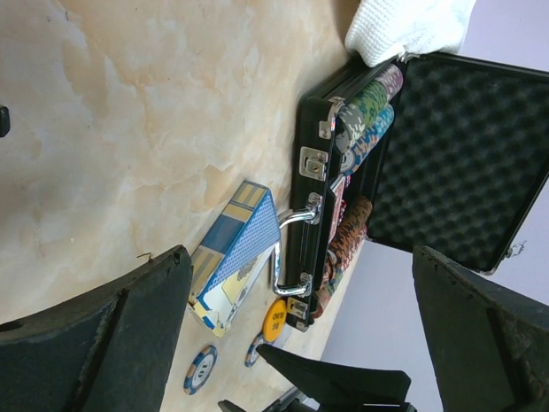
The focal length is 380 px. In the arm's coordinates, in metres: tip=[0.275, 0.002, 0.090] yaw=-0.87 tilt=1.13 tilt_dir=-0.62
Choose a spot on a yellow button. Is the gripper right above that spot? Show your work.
Yellow button: at (274, 318)
Spot straight below the gripper: (139, 198)
Gap right in the picture ≈ 0.133 m
Gap up in the picture ≈ -0.259 m
Picture right, in the arm's axes = (cos(yaw), sin(yaw)) = (cos(-0.87), sin(-0.87)) = (0.645, -0.764)
Picture up, in the arm's axes = (-sin(yaw), cos(yaw)) = (0.764, 0.645)
Move = gap right × picture right + gap up × picture up = 0.133 × (0.645, -0.764) + (-0.259) × (0.764, 0.645) = (-0.112, -0.269) m
Target = tip + move = (0.275, 0.002) + (-0.112, -0.269) = (0.163, -0.267) m
Length of the move = √((-0.112)² + (-0.269)²) = 0.291 m
Lined up (within 0.02 m)? 0.291 ≥ 0.02, so no
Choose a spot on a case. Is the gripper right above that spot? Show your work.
Case: at (452, 174)
Spot straight below the gripper: (139, 198)
Gap right in the picture ≈ 0.392 m
Gap up in the picture ≈ -0.173 m (measured in the arm's xy plane; from this camera angle, the point appears above the landing spot)
Picture right, in the arm's axes = (cos(yaw), sin(yaw)) = (cos(-0.87), sin(-0.87)) = (0.645, -0.764)
Picture up, in the arm's axes = (-sin(yaw), cos(yaw)) = (0.764, 0.645)
Move = gap right × picture right + gap up × picture up = 0.392 × (0.645, -0.764) + (-0.173) × (0.764, 0.645) = (0.121, -0.411) m
Target = tip + move = (0.275, 0.002) + (0.121, -0.411) = (0.396, -0.409) m
Length of the move = √(0.121² + (-0.411)²) = 0.428 m
Lined up (within 0.02 m)? 0.428 ≥ 0.02, so no
